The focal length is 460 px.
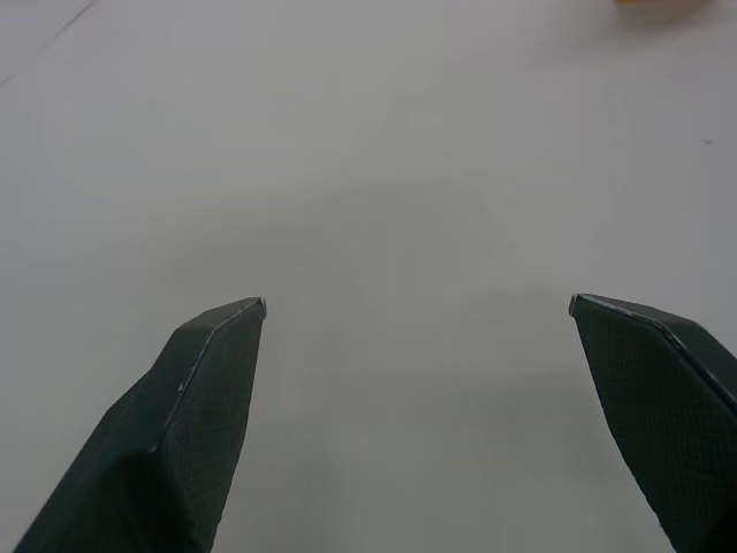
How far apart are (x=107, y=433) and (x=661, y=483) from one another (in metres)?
0.082

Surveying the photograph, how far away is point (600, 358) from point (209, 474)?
0.243 ft

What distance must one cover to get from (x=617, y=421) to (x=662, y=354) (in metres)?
0.019

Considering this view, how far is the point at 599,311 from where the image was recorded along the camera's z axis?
0.293 feet

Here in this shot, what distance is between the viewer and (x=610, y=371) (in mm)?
85

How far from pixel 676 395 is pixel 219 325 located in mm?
72

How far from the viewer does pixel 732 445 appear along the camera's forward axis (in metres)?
0.058

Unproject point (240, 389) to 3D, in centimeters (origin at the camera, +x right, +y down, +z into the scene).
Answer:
(-2.4, 2.0, 8.3)

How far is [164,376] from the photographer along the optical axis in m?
0.064

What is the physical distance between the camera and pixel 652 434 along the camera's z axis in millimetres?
73

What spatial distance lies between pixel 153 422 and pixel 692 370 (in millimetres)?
75

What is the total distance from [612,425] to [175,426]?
7.6 cm

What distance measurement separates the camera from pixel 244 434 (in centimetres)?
8.5

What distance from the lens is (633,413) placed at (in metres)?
0.078

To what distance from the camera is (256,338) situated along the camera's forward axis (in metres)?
0.094

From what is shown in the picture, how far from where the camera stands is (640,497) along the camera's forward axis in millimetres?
83

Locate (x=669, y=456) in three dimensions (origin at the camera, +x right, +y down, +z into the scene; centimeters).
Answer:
(4.6, 2.8, 6.9)

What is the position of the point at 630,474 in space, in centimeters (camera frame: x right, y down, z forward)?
(4.9, 3.7, 8.3)
